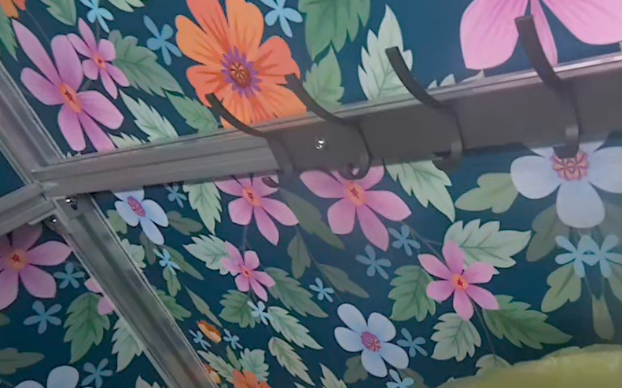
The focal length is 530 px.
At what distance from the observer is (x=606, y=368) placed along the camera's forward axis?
0.219 metres

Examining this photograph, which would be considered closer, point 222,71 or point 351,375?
point 222,71

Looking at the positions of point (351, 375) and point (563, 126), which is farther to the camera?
point (351, 375)

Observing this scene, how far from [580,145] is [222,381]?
0.645 m

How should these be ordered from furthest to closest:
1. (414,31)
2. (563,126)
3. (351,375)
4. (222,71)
1. (351,375)
2. (222,71)
3. (414,31)
4. (563,126)

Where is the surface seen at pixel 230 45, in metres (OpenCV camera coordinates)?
(-0.053, -0.106, 0.461)

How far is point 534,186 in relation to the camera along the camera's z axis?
1.132 ft

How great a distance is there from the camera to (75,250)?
2.474ft

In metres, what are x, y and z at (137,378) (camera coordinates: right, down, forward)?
(-0.217, 0.235, 0.798)

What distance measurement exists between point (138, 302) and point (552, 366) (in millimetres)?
641

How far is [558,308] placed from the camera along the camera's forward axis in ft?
1.231

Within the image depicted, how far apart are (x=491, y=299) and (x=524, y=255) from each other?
58 mm

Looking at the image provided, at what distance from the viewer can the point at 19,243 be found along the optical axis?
72.5 centimetres

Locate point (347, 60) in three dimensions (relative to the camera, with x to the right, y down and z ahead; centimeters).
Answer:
(3.1, -8.8, 39.5)

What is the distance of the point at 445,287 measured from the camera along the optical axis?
0.448 meters

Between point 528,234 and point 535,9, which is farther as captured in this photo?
point 528,234

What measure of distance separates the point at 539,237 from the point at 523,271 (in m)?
0.036

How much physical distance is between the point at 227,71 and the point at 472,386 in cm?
32.5

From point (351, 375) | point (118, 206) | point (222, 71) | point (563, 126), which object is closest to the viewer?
point (563, 126)

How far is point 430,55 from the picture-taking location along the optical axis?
345mm

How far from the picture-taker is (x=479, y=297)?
42.6cm

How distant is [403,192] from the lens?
42.9cm

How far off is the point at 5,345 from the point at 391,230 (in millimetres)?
481
